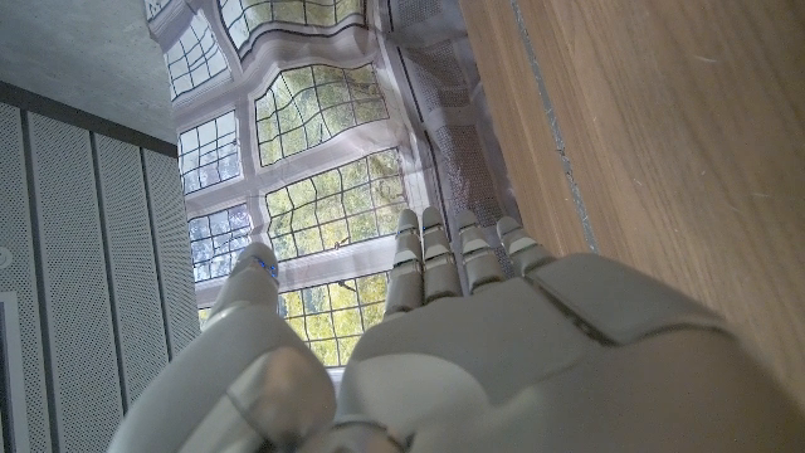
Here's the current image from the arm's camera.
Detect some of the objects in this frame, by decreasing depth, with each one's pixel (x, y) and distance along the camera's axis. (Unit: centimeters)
1. window: [196, 57]; 78.7 cm
2. window: [209, 152]; 74.4 cm
3. window: [216, 239]; 73.9 cm
4. sheer white curtain: [306, 127]; 64.2 cm
5. window: [306, 107]; 62.1 cm
6. window: [330, 318]; 60.6 cm
7. window: [360, 200]; 59.1 cm

